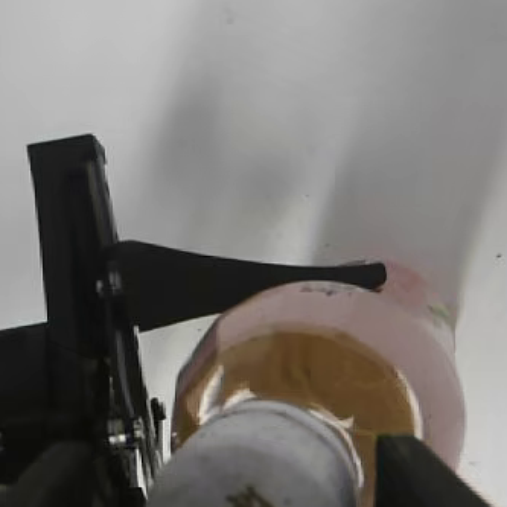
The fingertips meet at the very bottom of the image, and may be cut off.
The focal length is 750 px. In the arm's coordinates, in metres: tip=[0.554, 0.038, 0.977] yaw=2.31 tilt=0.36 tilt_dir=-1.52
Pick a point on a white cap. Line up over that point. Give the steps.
White cap: at (253, 503)
Going straight down, the gripper lands at: (233, 494)
Error right in the picture ≈ 0.006 m
Error up in the picture ≈ 0.005 m
Picture right, in the arm's axes = (cos(yaw), sin(yaw)) = (cos(2.31), sin(2.31)) = (-0.674, 0.739)
Picture up, in the arm's axes = (-sin(yaw), cos(yaw)) = (-0.739, -0.674)
Move = error right · picture right + error up · picture up = 0.006 · (-0.674, 0.739) + 0.005 · (-0.739, -0.674) = (-0.008, 0.001) m
Goal = tip + move = (0.554, 0.038) + (-0.008, 0.001) = (0.546, 0.039) m
Distance to move = √((-0.008)² + 0.001²) = 0.008 m
Lined up to begin with (within 0.02 m)? 0.008 < 0.02, so yes
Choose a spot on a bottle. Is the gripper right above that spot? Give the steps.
Bottle: at (314, 369)
Going straight down, the gripper lands at: (233, 494)
Error right in the picture ≈ 0.008 m
Error up in the picture ≈ 0.015 m
Picture right, in the arm's axes = (cos(yaw), sin(yaw)) = (cos(2.31), sin(2.31)) = (-0.674, 0.739)
Picture up, in the arm's axes = (-sin(yaw), cos(yaw)) = (-0.739, -0.674)
Move = error right · picture right + error up · picture up = 0.008 · (-0.674, 0.739) + 0.015 · (-0.739, -0.674) = (-0.016, -0.004) m
Goal = tip + move = (0.554, 0.038) + (-0.016, -0.004) = (0.538, 0.034) m
Distance to move = √((-0.016)² + (-0.004)²) = 0.016 m
Lined up (within 0.02 m)? 0.016 < 0.02, so yes
